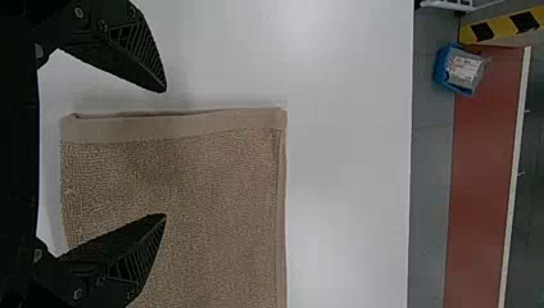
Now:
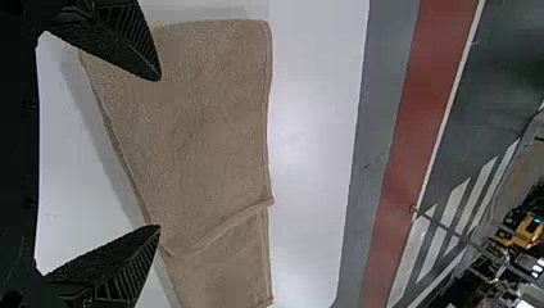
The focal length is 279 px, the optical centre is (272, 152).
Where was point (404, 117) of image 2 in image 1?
[455, 253]
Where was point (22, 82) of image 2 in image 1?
on the gripper
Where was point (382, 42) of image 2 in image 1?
[419, 177]
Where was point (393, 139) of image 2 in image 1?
[445, 278]
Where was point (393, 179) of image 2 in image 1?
out of view
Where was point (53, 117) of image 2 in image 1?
out of view
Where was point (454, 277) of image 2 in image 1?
out of view
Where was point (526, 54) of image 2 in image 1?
out of view
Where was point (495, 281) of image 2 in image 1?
out of view
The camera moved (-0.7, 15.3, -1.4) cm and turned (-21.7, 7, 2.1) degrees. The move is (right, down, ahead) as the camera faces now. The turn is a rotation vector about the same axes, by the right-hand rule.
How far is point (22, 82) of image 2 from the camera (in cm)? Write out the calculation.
Match in image 1: it moves with the camera, so can't triangulate
Depth: about 9.2 cm
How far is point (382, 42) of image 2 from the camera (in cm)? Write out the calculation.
Match in image 1: (419, 177)
Lens distortion: small
Without the rotation = (419, 177) rotated by (21.7, -7, -2.1) degrees = (381, 66)
Parallax in y = 66 - 42 = 24 px
Pixels from centre = 66 - 152 = -86 px
Depth = (focal length * move down - pixels from centre * move ahead) / parallax = (279 * 15.3 - (-86) * (-1.4)) / 24 = (4268.7 - 120.4) / 24 = 4148.3 / 24 = 172.8 cm
